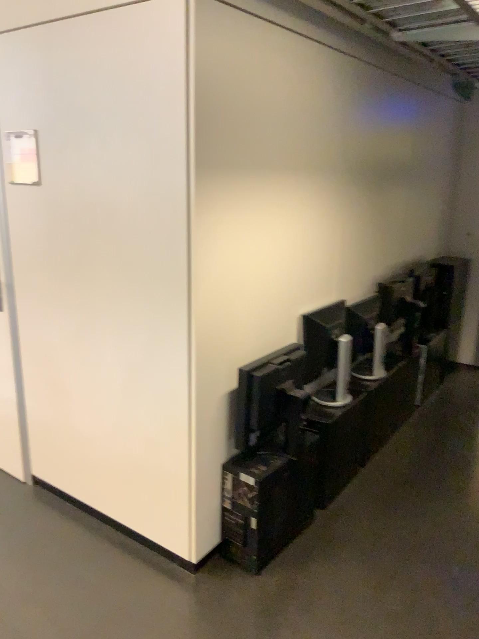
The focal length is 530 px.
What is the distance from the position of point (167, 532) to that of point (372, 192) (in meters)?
2.07

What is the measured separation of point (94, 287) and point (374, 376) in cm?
167

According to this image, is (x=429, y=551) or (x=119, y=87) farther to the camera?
(x=429, y=551)

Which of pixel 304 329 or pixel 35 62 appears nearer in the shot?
pixel 35 62

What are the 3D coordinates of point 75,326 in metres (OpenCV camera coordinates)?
(-0.69, 0.06, 2.26)

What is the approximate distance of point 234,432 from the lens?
6.87ft

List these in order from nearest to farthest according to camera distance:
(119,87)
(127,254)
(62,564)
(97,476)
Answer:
1. (119,87)
2. (127,254)
3. (62,564)
4. (97,476)

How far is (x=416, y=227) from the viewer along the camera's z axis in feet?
12.2

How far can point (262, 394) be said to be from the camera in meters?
2.06

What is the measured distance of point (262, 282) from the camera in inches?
86.7

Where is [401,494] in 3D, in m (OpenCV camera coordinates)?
(0.82, 0.91, 2.68)

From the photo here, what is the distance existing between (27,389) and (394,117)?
8.10 ft

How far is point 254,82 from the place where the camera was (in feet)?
6.43

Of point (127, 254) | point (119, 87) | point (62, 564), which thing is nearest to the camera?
point (119, 87)

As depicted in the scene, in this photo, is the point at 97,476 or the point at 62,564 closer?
the point at 62,564

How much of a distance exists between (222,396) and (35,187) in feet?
3.85

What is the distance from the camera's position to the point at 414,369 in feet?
10.6

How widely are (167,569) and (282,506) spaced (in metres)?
0.53

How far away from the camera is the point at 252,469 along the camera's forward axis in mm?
2117

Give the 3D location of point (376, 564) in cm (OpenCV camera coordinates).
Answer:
(57, 104, 221)

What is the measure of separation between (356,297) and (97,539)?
1.83 meters

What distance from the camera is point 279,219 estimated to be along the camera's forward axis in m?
2.24

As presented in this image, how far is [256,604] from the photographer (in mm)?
1997
